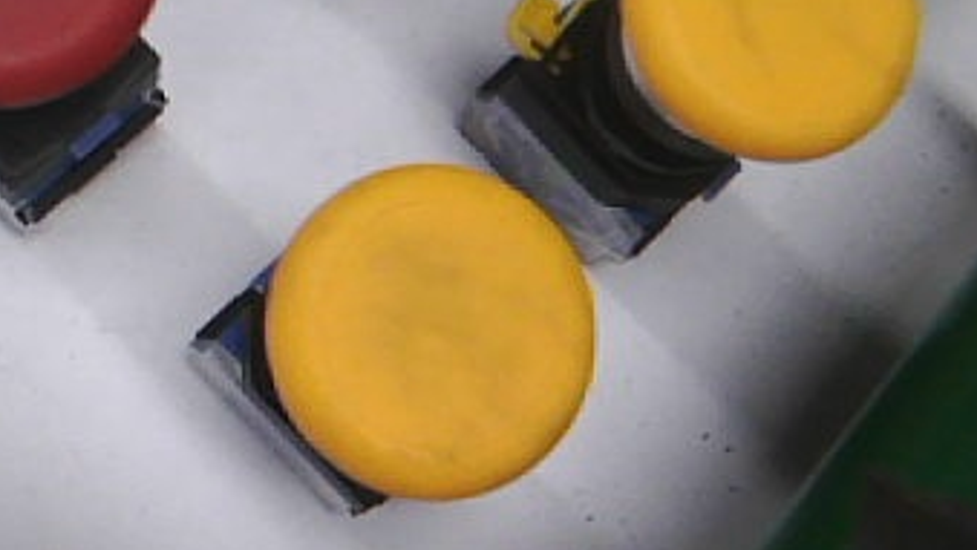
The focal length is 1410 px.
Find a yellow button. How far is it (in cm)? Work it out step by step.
Pixel: (427, 309)
Edges: (314, 215), (548, 450)
Size in the image = √((548 − 314)² + (450 − 215)²) = 332 px
Physical size ≈ 3.7 cm
Distance from the camera = focal length × physical size / size in the image = 1410 × 3.7 / 332 = 15.7 cm
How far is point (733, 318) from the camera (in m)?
0.247
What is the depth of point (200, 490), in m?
0.224
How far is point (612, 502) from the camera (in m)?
0.237
